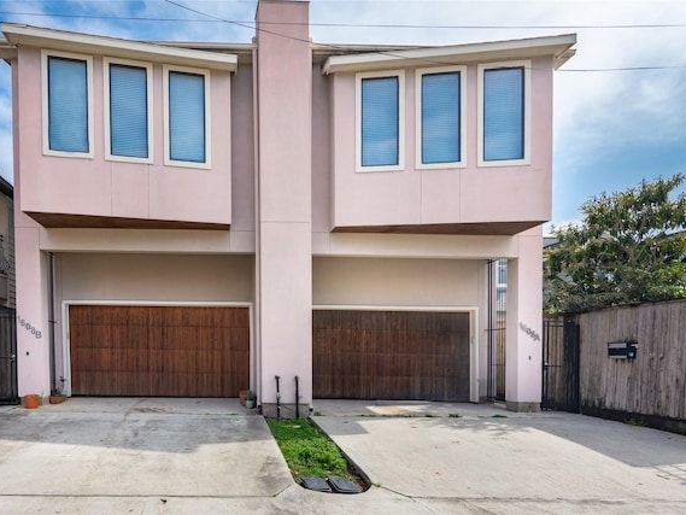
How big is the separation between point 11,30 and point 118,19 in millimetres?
1699

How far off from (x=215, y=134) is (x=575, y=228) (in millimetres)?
8099

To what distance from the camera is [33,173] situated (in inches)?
305

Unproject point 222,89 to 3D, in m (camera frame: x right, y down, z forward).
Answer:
(-2.18, -3.04, 8.59)

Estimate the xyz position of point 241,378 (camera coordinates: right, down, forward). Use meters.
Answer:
(-2.14, 2.55, 10.00)

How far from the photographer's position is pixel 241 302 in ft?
32.8

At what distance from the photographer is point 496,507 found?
4.55 m

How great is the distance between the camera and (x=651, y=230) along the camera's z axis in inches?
395

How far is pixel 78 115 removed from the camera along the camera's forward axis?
8.01 metres

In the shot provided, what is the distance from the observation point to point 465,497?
187 inches

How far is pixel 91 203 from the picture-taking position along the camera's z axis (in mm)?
7867

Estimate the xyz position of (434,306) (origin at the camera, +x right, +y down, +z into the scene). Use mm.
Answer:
(2011, 1083, 10299)

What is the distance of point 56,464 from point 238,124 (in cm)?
616

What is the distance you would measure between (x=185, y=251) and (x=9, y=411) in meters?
3.87

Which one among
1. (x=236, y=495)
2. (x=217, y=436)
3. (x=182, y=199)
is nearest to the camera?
(x=236, y=495)

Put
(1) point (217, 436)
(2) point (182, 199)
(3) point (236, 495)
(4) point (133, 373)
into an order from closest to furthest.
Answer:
(3) point (236, 495) < (1) point (217, 436) < (2) point (182, 199) < (4) point (133, 373)

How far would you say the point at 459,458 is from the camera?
235 inches

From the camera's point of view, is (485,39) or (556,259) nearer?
(485,39)

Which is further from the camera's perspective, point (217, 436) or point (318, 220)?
point (318, 220)

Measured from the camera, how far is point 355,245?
902cm

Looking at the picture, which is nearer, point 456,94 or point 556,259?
point 456,94

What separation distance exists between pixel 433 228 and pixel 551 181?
87.2 inches

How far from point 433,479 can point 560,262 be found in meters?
7.60
